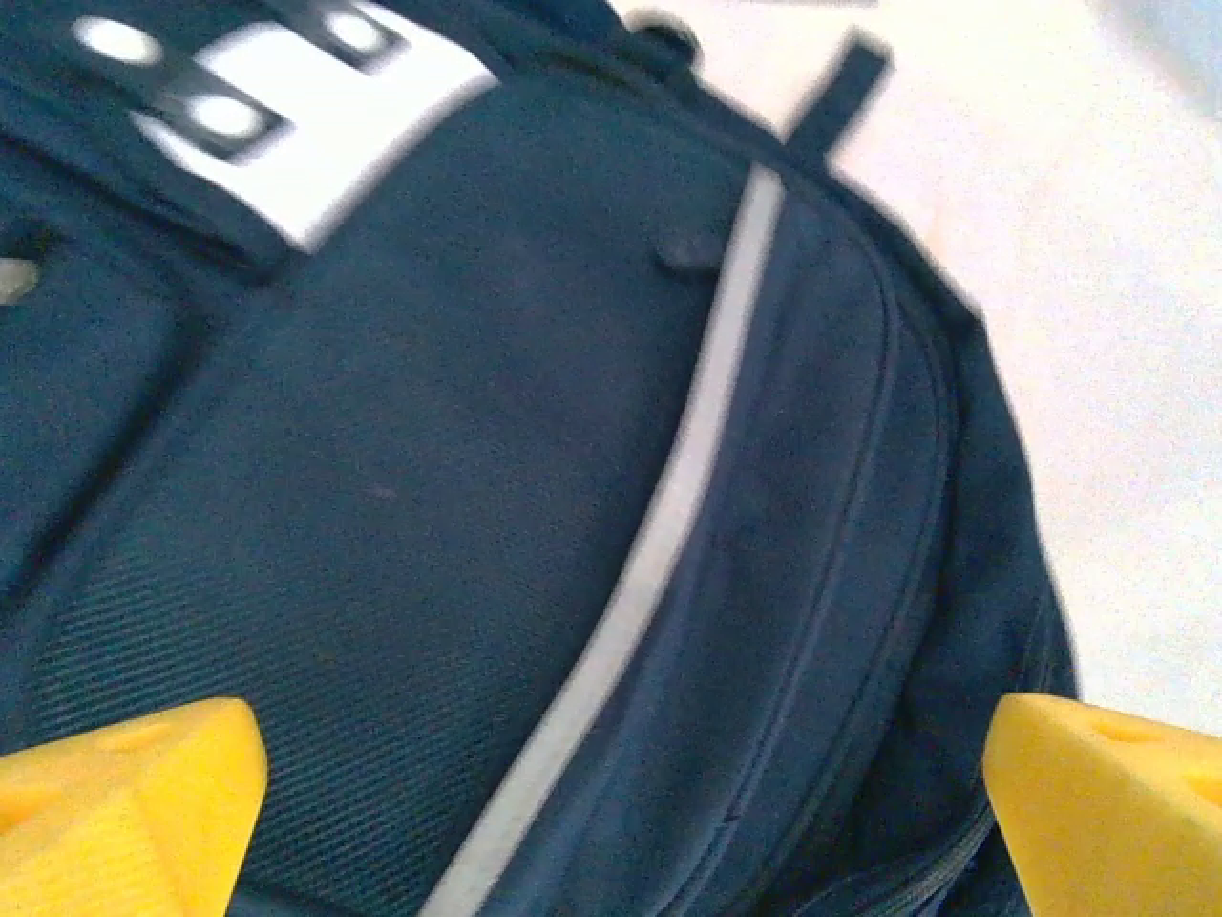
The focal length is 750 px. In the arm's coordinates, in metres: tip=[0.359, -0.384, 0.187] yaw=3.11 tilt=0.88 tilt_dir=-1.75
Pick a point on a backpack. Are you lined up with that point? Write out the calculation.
Backpack: at (482, 409)
Spot straight below the gripper: (566, 751)
Gap right in the image ≈ -0.023 m
Gap up in the image ≈ 0.080 m
Image right, in the arm's axes = (cos(yaw), sin(yaw)) = (cos(3.11), sin(3.11)) = (-1.000, 0.032)
Image up, in the arm's axes = (-sin(yaw), cos(yaw)) = (-0.032, -1.000)
Move = gap right × image right + gap up × image up = -0.023 × (-1.000, 0.032) + 0.080 × (-0.032, -1.000) = (0.020, -0.081) m
Target = tip + move = (0.359, -0.384) + (0.020, -0.081) = (0.379, -0.465) m
Length of the move = √(0.020² + (-0.081)²) = 0.083 m
Lined up (within 0.02 m)? 0.083 ≥ 0.02, so no
